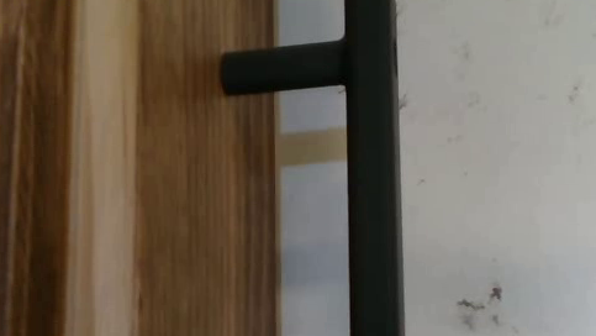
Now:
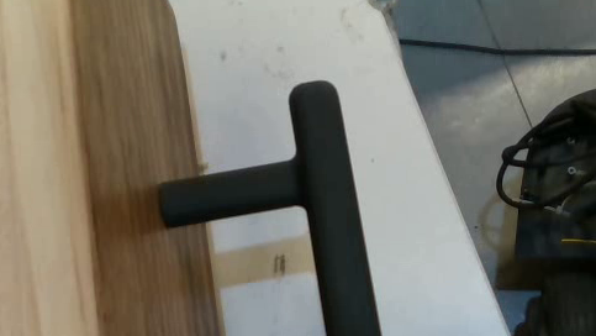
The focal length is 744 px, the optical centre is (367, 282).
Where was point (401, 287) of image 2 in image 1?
out of view
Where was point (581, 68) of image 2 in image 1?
out of view
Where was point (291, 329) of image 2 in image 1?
out of view
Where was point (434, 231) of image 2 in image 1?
out of view
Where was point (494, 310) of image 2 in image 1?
out of view
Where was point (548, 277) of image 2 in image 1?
out of view
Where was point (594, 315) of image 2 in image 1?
out of view
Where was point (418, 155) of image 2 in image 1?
out of view
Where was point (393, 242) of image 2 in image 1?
out of view
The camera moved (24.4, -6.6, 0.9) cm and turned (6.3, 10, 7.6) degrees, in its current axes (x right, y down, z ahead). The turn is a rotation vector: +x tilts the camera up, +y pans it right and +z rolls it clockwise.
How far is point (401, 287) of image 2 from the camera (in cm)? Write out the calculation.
Same point in image 1: out of view, so can't triangulate
Estimated depth: about 27.1 cm
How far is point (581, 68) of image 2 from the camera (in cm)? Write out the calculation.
Same point in image 1: out of view, so can't triangulate
Estimated depth: about 89.7 cm
